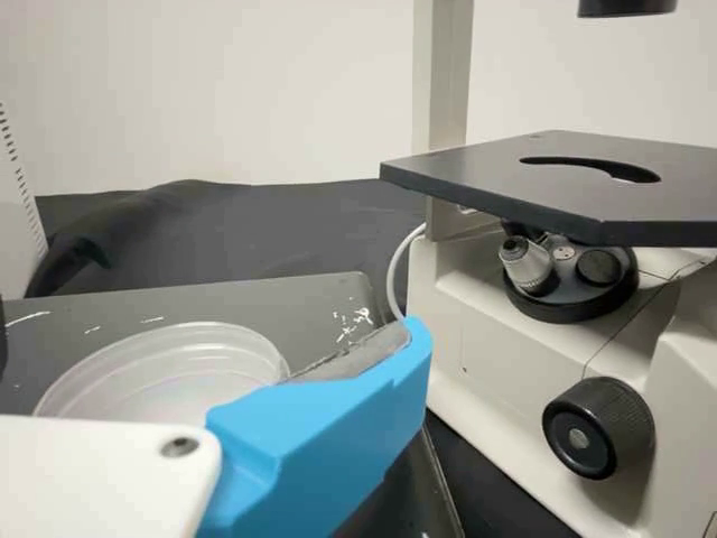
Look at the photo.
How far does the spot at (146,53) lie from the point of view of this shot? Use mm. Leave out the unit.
924
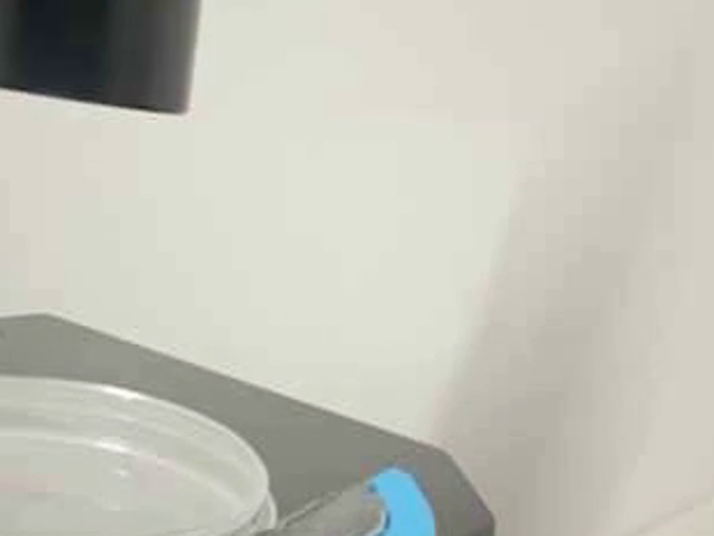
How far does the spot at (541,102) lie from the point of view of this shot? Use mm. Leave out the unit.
364
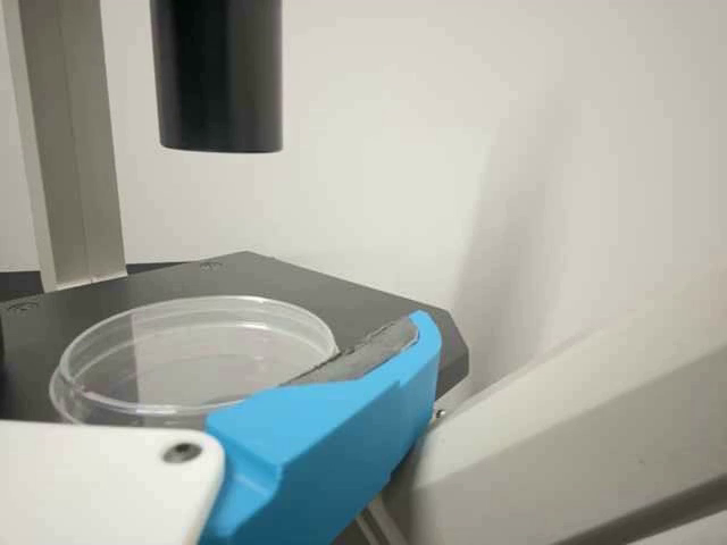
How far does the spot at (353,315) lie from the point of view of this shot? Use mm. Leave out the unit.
228
